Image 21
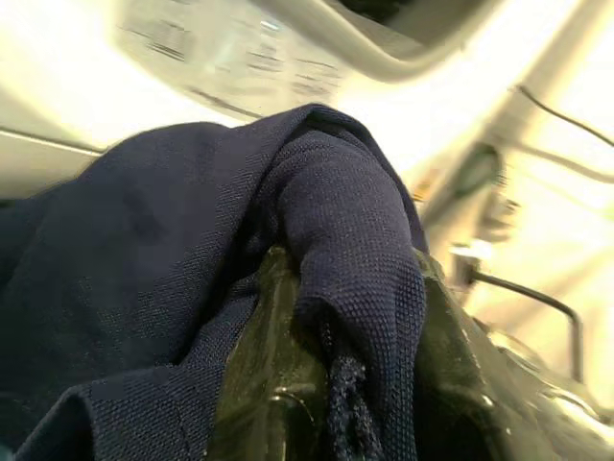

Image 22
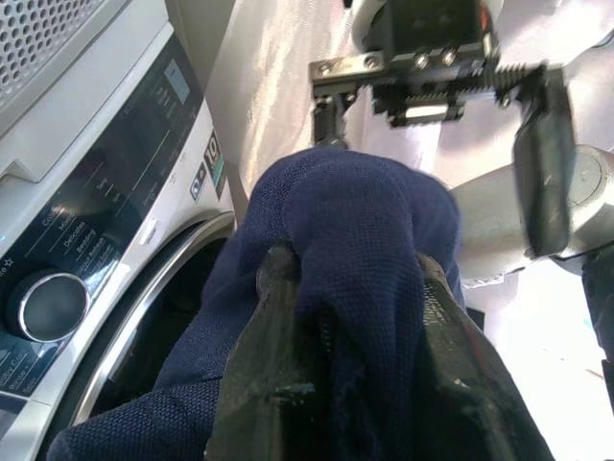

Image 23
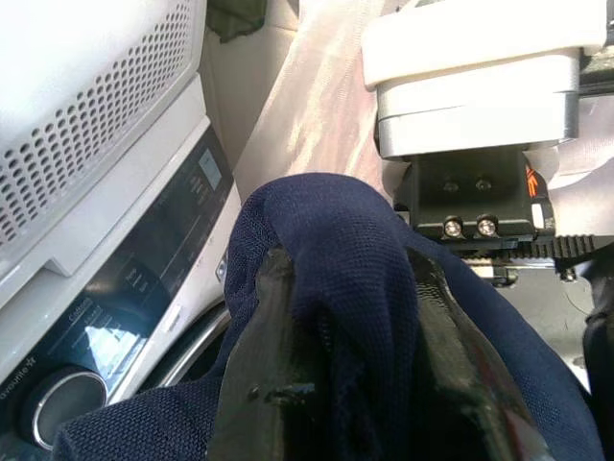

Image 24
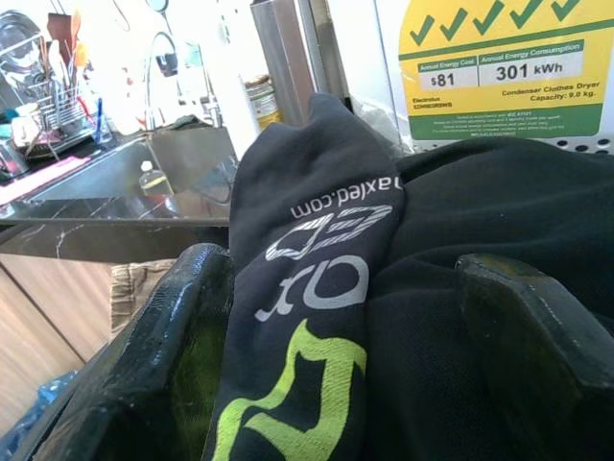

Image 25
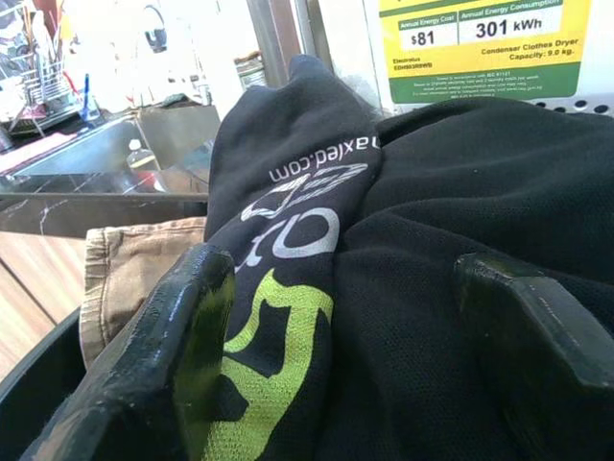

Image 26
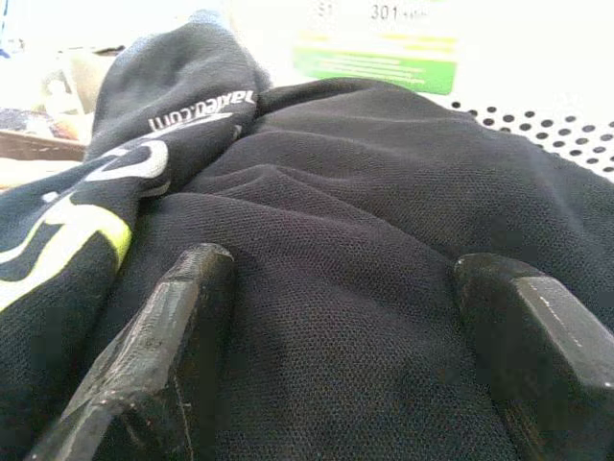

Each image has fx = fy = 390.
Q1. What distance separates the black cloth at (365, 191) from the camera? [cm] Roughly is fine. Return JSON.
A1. {"estimate_cm": 11}

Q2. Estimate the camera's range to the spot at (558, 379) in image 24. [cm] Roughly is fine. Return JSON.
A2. {"estimate_cm": 6}

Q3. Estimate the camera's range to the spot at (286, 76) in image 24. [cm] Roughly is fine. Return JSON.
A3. {"estimate_cm": 63}

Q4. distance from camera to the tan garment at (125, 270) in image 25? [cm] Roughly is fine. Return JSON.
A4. {"estimate_cm": 22}

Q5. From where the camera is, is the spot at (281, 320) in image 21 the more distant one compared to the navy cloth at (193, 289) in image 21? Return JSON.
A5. {"estimate": false}

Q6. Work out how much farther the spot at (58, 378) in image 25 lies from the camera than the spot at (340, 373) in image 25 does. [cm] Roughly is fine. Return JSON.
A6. {"estimate_cm": 11}

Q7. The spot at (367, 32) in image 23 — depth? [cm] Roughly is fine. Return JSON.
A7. {"estimate_cm": 8}

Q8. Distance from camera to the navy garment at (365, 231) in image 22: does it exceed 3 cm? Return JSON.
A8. {"estimate": true}

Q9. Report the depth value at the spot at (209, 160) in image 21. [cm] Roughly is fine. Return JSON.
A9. {"estimate_cm": 11}

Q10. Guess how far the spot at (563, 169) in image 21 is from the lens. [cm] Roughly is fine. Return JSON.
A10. {"estimate_cm": 46}

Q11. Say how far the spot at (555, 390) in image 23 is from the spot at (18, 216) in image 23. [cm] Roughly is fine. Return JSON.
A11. {"estimate_cm": 25}

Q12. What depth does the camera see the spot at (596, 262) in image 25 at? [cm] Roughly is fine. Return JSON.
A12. {"estimate_cm": 10}

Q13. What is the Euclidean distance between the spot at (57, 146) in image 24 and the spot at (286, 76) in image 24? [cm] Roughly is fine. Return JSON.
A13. {"estimate_cm": 70}

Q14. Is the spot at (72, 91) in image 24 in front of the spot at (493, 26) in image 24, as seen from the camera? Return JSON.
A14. {"estimate": false}

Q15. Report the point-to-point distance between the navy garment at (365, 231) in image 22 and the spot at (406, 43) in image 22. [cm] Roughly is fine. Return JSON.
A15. {"estimate_cm": 11}

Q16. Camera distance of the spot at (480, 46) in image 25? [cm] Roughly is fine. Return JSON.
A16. {"estimate_cm": 16}

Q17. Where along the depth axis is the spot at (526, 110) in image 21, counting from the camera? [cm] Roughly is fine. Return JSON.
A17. {"estimate_cm": 45}

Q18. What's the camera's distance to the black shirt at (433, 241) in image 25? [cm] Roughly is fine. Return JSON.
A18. {"estimate_cm": 11}

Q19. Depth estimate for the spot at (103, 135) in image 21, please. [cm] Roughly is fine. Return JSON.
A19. {"estimate_cm": 17}

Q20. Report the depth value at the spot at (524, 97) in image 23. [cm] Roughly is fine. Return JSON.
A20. {"estimate_cm": 8}

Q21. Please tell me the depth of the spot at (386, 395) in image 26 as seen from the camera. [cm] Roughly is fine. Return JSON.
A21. {"estimate_cm": 8}

